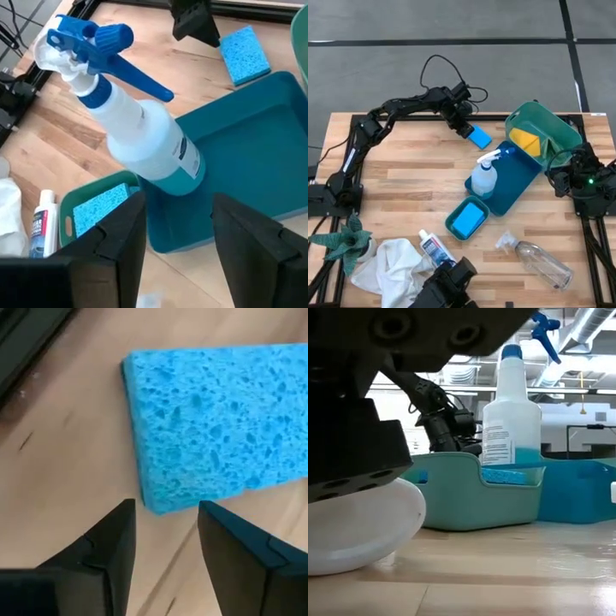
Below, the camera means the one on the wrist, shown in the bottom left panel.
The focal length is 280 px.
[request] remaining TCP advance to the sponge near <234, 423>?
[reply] 1.3 cm
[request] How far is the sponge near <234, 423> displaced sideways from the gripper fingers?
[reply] 2.5 cm right
